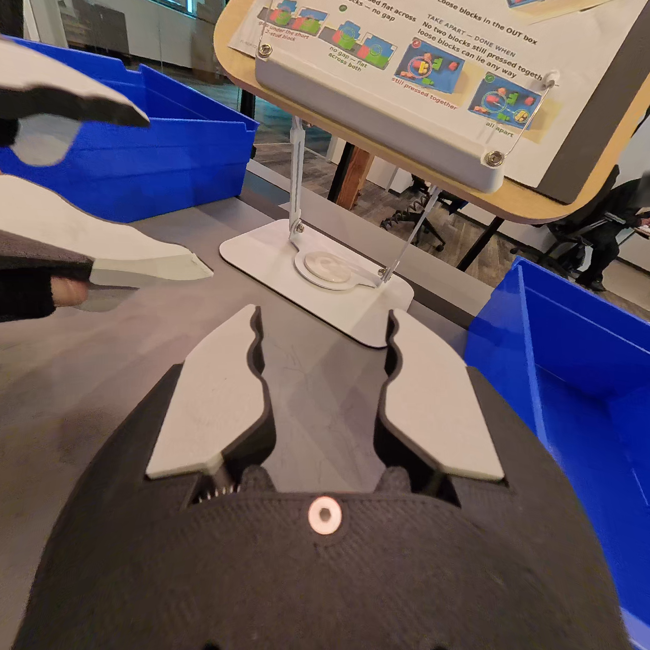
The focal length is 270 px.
Please compute the straight-line distance between pixel column 643, row 474 and pixel column 193, row 121. (Unit: centimeters) Round it. Answer in a sentence.
=> I'd say 57cm.
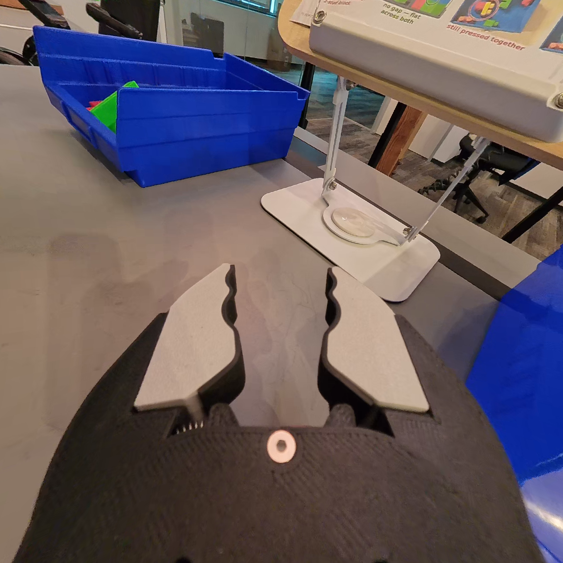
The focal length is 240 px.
Please compute the straight-line distance between pixel column 253, row 267 and pixel column 418, row 187. (Unit: centimeters) Round it. Answer in a sentence.
=> I'd say 293cm.
